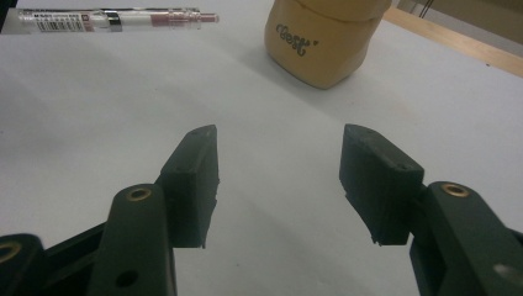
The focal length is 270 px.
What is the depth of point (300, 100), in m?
0.208
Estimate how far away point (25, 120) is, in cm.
16.7
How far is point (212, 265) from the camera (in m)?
0.128
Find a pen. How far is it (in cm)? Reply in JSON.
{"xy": [102, 20], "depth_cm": 13.7}
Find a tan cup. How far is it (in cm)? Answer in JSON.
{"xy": [318, 30], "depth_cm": 18.0}
